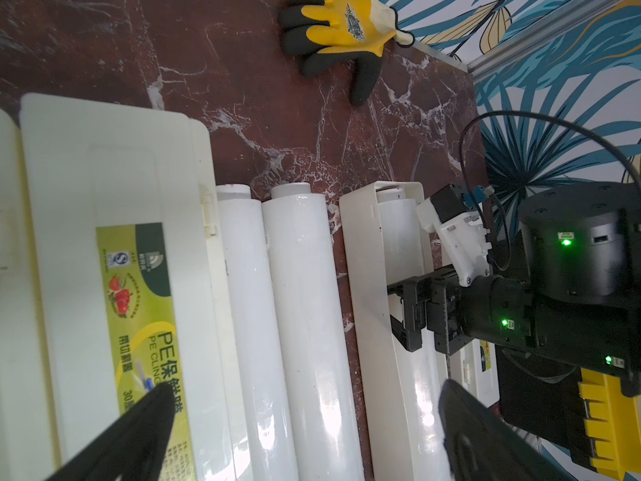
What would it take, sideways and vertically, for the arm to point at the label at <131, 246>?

9.2 centimetres left, then 2.1 centimetres up.

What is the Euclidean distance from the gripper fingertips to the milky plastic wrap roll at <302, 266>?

15.1 centimetres.

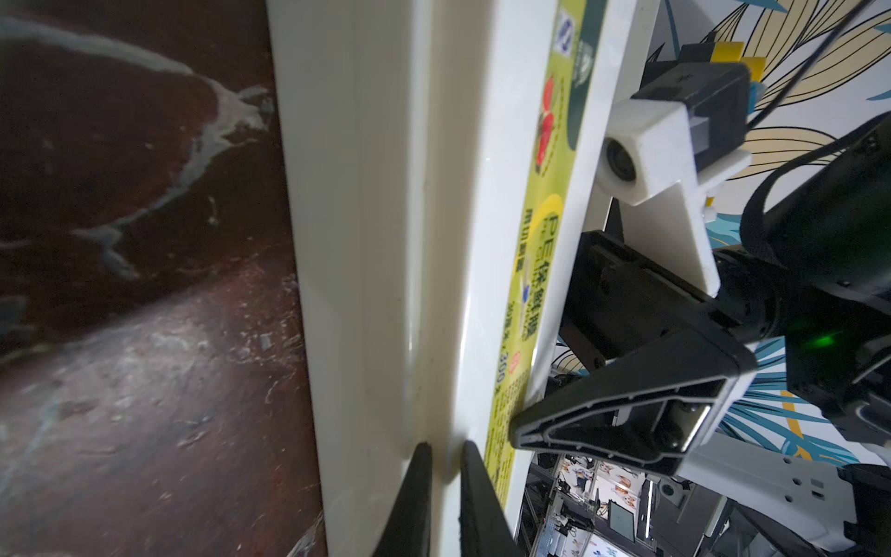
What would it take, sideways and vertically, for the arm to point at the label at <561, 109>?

2.8 centimetres right, then 8.8 centimetres up.

